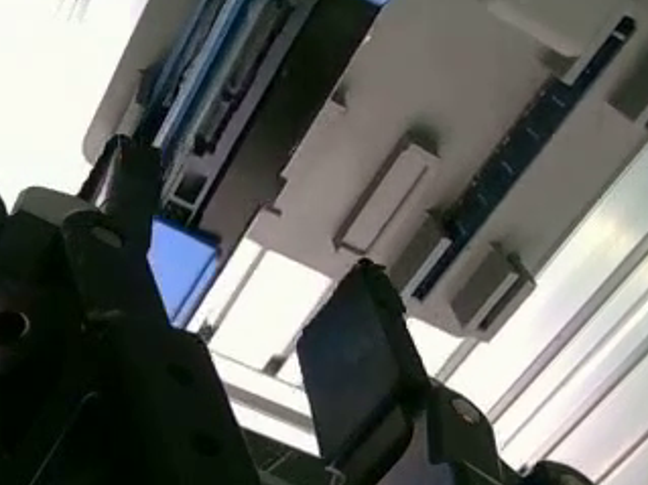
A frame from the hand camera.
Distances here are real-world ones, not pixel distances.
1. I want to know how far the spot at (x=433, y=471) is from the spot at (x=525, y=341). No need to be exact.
approx. 33 centimeters
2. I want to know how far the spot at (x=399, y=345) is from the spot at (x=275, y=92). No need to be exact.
approx. 7 centimeters
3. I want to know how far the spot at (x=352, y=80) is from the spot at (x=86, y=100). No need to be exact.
approx. 11 centimeters
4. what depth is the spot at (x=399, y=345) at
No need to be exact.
approx. 13 centimeters
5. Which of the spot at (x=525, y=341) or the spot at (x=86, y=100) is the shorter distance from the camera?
the spot at (x=86, y=100)
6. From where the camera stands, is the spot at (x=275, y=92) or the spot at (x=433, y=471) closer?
the spot at (x=433, y=471)
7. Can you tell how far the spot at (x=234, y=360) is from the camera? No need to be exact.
approx. 40 centimeters
